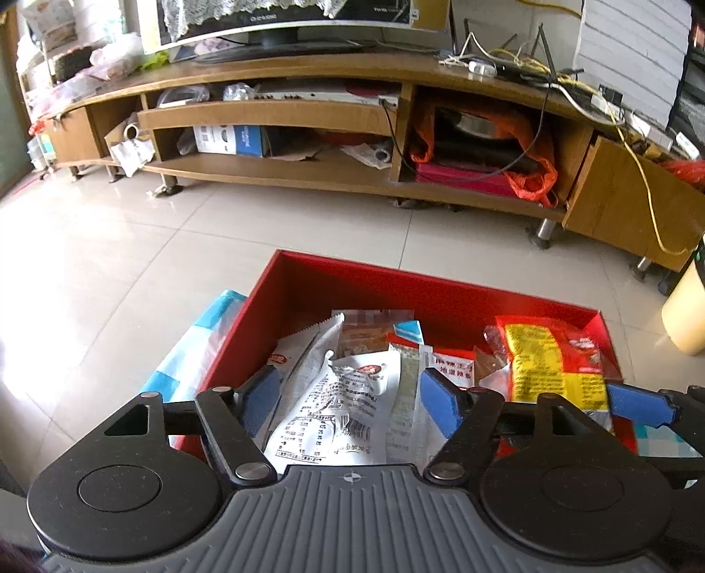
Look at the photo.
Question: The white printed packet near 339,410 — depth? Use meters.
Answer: Approx. 0.157 metres

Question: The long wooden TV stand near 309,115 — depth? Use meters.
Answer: Approx. 0.583 metres

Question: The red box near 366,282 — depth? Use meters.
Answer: Approx. 0.251 metres

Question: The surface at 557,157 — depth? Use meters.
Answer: Approx. 0.656 metres

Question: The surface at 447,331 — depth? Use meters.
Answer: Approx. 0.264 metres

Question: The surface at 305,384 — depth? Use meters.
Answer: Approx. 0.195 metres

